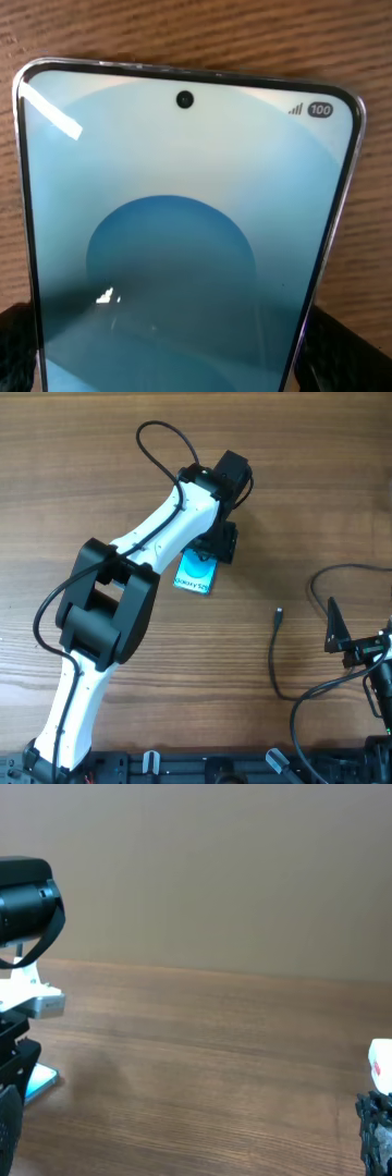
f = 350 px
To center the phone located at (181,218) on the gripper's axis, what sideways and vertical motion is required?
0.3 cm to the right / 3.3 cm up.
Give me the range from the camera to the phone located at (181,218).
8.0 cm.
